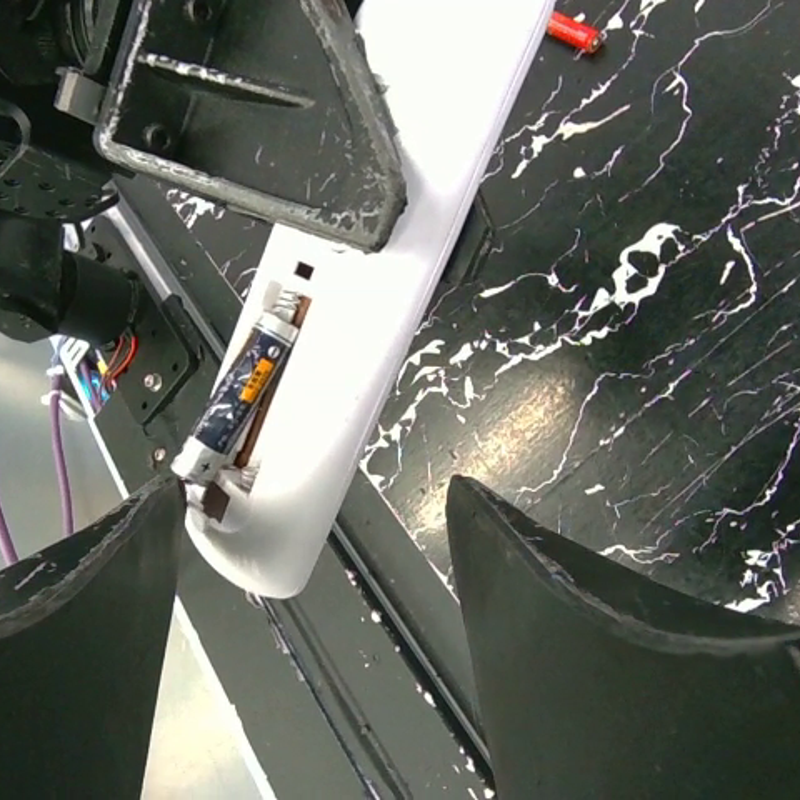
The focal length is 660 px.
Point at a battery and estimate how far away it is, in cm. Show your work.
Location: (205, 454)
Edges: (188, 482), (297, 299)
Size in the image = sqrt((297 - 188)^2 + (482 - 299)^2) = 213 px
Physical size ≈ 4.9 cm
Distance from the camera = focal length * physical size / size in the image = 660 * 4.9 / 213 = 15.2 cm
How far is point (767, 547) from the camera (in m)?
0.267
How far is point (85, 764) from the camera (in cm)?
8.6
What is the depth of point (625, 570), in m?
0.090
